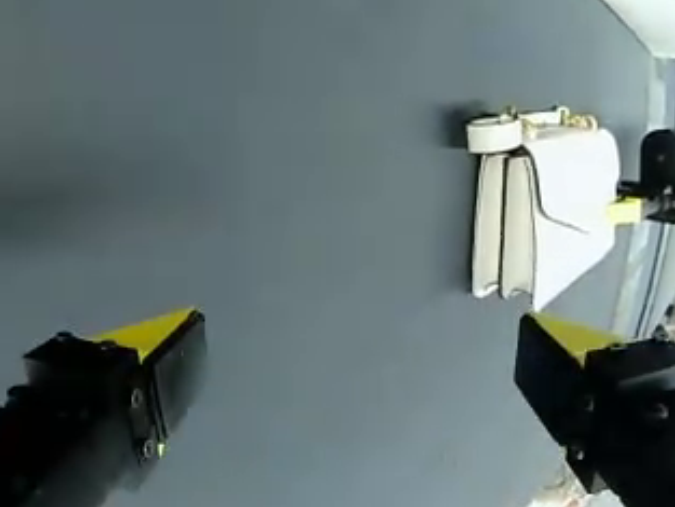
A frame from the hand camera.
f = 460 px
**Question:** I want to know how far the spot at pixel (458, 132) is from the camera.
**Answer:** Approximately 32.0 cm

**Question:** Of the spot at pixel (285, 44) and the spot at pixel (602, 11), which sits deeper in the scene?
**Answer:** The spot at pixel (602, 11)

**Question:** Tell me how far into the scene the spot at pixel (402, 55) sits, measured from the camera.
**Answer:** Approximately 26.5 cm

